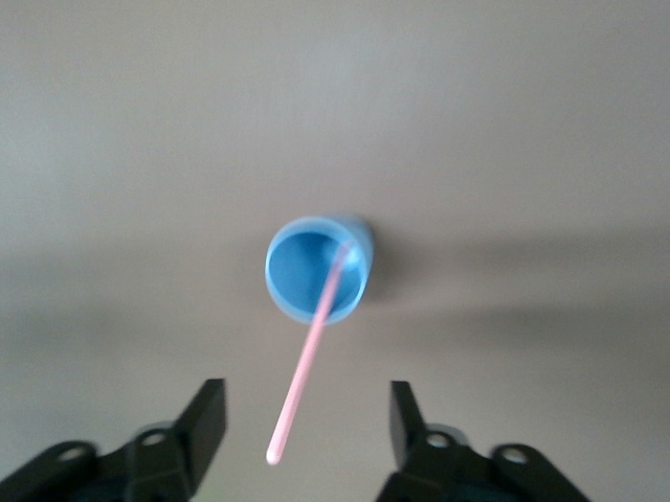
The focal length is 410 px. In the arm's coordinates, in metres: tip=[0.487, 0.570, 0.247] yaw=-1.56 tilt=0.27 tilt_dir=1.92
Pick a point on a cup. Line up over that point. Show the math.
Cup: at (313, 271)
Spot straight below the gripper: (388, 263)
Offset right in the image: about -0.064 m
Offset up in the image: about -0.002 m
Image right, in the arm's axes = (cos(yaw), sin(yaw)) = (cos(-1.56), sin(-1.56)) = (0.011, -1.000)
Image up, in the arm's axes = (-sin(yaw), cos(yaw)) = (1.000, 0.011)
Move = offset right * image right + offset up * image up = -0.064 * (0.011, -1.000) + (-0.002) * (1.000, 0.011) = (-0.003, 0.064) m
New position = tip + move = (0.487, 0.570) + (-0.003, 0.064) = (0.484, 0.634) m
Length of the move = sqrt((-0.003)^2 + 0.064^2) = 0.064 m
Lined up before the move (within 0.02 m)? 0.064 >= 0.02, so no
